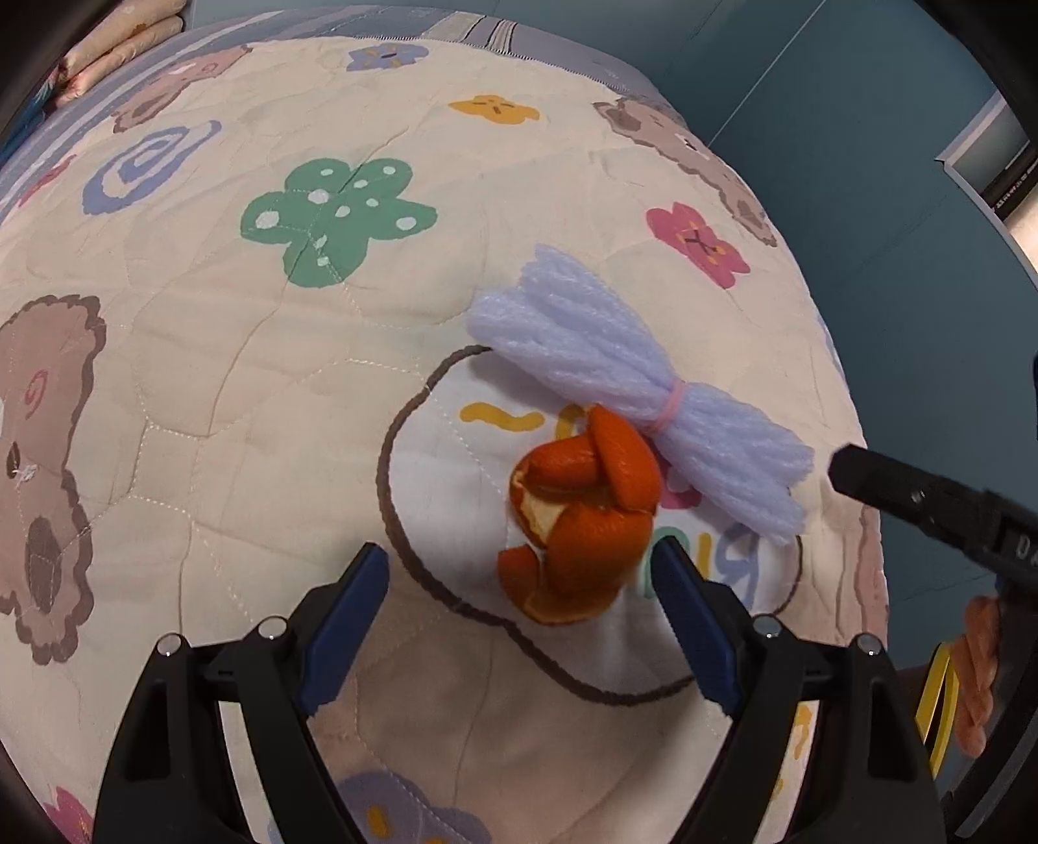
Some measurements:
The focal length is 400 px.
Teleop here, how wide is the orange scrap seen at <585, 493> so I can set the jaws?
A. 4.4 cm
B. 2.1 cm
Answer: A
how long is the thing, the orange scrap seen at <585, 493>
A. 6.8 cm
B. 10.7 cm
C. 4.3 cm
Answer: A
What depth would a depth sensor at the camera report for the cream bear-print quilt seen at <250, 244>?
A. 13.4 cm
B. 28.7 cm
C. 131.7 cm
D. 61.5 cm
Answer: A
